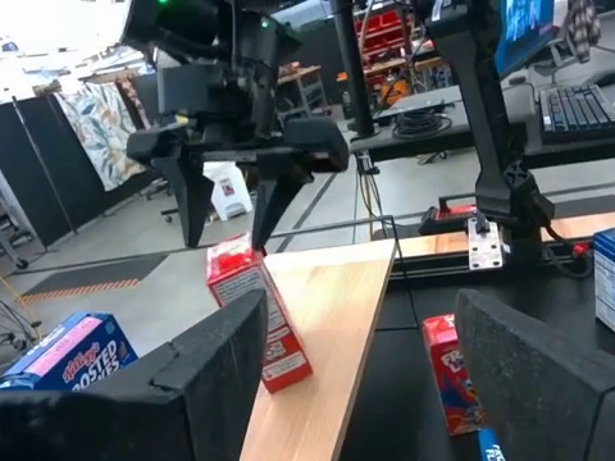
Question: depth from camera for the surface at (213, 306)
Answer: 98.3 inches

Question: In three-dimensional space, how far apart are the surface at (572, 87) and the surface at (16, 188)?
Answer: 195.3 inches

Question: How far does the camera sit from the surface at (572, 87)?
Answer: 45.8 inches

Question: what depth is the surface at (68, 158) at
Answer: 189.3 inches

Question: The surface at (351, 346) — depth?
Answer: 14.8 inches

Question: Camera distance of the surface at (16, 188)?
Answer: 172.5 inches

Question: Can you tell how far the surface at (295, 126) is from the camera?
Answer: 12.2 inches

